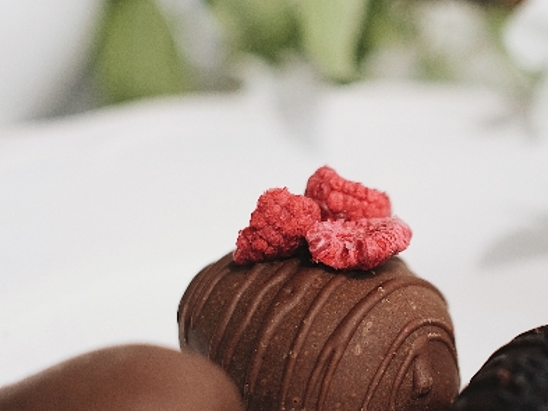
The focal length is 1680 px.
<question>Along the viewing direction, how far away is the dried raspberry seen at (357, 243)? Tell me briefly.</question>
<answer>It's 20.5 cm away.</answer>
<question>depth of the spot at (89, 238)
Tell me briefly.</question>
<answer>23.5 cm from the camera.</answer>
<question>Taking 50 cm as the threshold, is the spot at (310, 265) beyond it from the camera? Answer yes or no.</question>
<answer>No</answer>
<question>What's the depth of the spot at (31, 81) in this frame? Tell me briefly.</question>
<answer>Depth: 25.6 cm.</answer>
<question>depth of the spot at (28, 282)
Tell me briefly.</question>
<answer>The depth is 22.8 cm.</answer>
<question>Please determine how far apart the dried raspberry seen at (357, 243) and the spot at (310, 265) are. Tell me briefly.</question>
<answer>About 0.7 cm apart.</answer>
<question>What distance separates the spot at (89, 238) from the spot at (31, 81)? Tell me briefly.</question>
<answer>They're about 3.5 cm apart.</answer>
